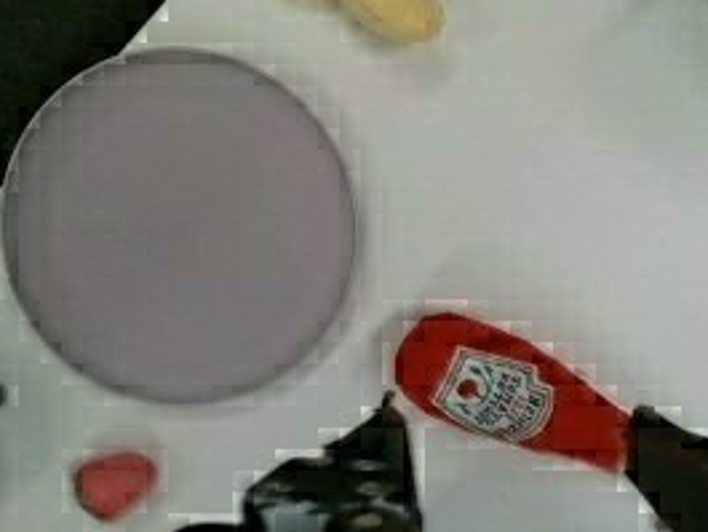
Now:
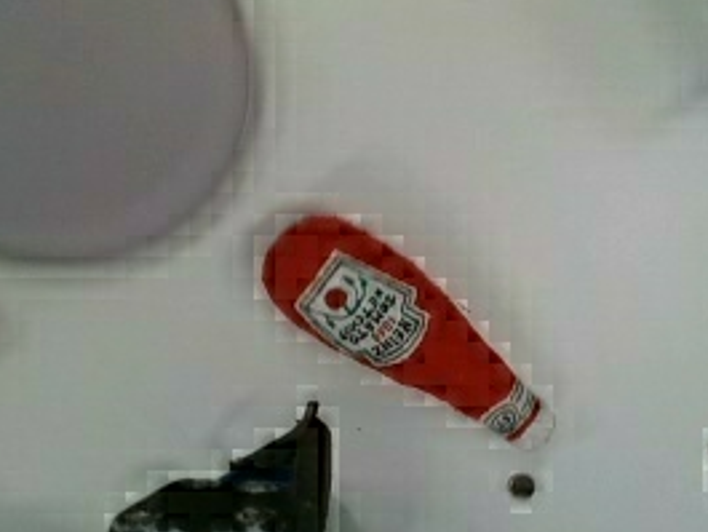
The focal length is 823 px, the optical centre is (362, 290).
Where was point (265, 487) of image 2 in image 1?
on the gripper
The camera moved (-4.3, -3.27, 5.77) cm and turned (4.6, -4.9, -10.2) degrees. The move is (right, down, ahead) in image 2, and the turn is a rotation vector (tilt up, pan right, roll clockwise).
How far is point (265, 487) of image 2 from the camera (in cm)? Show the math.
Match in image 1: it moves with the camera, so can't triangulate
Depth by eye ~ 12.4 cm
